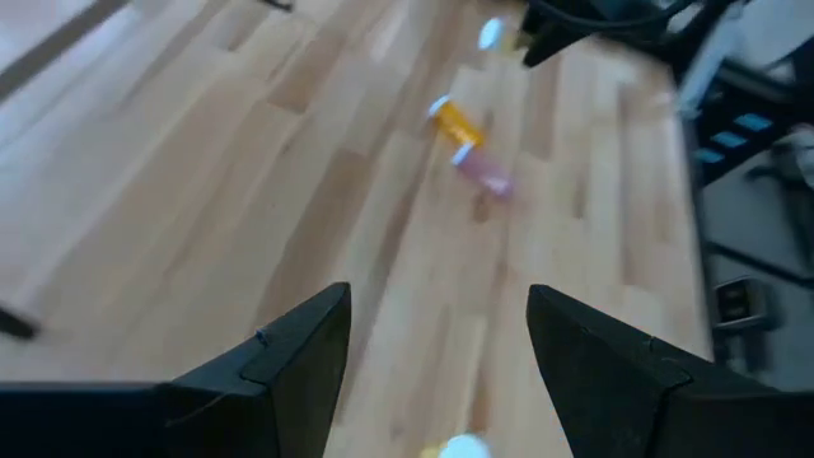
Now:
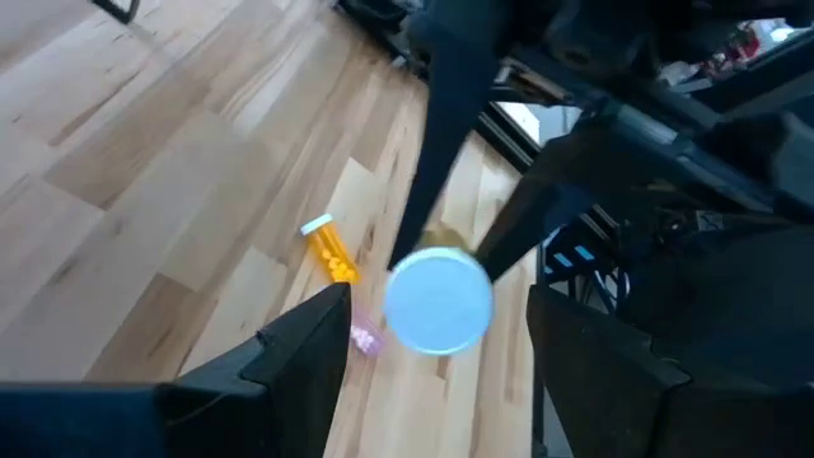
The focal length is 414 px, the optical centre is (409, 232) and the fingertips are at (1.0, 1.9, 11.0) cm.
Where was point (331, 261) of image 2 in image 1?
[457, 133]
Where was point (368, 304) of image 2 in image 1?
[498, 158]
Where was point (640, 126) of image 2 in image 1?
out of view
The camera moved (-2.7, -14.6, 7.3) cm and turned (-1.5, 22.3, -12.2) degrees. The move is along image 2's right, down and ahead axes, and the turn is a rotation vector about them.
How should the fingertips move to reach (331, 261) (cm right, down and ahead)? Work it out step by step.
In image 1: (457, 133)
Lens distortion: small
With the camera's turn undone = (457, 133) rotated by (1.5, -22.3, 12.2) degrees = (316, 114)
Shift in y = 114 − 261 = -147 px
Pixels from centre = 114 − 232 = -118 px
Depth = (focal length × move down − pixels from centre × move ahead) ÷ shift = (414 × (-14.6) − (-118) × 7.3) ÷ (-147) = (-6044.4 − (-861.4)) ÷ (-147) = -5183 ÷ (-147) = 35.3 cm
Right of the camera = (x − centre x) × depth ÷ focal length = (331 − 409) × 35.3 ÷ 414 = -6.7 cm
Down from the camera = (y − centre y) × depth ÷ focal length = (261 − 232) × 35.3 ÷ 414 = 2.5 cm
From the fingertips = (right, down, depth) − fingertips = (-6.7, 2.5, 35.3) − (1.0, 1.9, 11.0) = (-7.7, 0.6, 24.3) cm
Between the fingers? no
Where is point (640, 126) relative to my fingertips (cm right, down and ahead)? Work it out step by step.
In image 1: out of view, so can't triangulate
Estimated depth ≈ 13.4 cm
Right of the camera = (x − centre x) × depth ÷ focal length = (640 − 409) × 13.4 ÷ 414 = 7.5 cm
Down from the camera = (y − centre y) × depth ÷ focal length = (126 − 232) × 13.4 ÷ 414 = -3.4 cm
From the fingertips = (right, down, depth) − fingertips = (7.5, -3.4, 13.4) − (1.0, 1.9, 11.0) = (6.5, -5.3, 2.4) cm
Between the fingers? no
